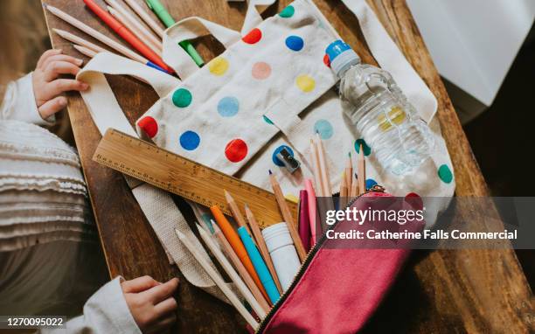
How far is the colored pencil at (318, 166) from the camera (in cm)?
50.2
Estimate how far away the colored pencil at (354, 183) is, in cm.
48.9
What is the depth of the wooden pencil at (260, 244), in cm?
47.2
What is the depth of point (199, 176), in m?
0.49
